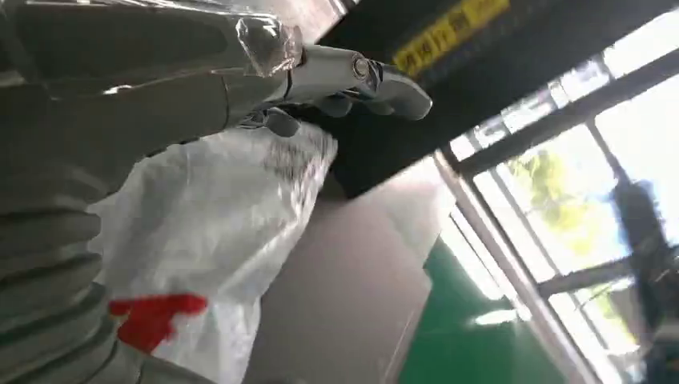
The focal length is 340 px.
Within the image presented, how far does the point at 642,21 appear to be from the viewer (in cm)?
21.7

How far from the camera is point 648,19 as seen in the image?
0.707ft

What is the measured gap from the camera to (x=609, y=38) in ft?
0.744

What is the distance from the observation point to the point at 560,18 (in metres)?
0.234

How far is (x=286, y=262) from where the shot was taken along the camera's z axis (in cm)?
27.4

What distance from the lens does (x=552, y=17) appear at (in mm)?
236

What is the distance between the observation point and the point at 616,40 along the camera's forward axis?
225mm

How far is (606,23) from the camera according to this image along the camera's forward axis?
22.5 centimetres
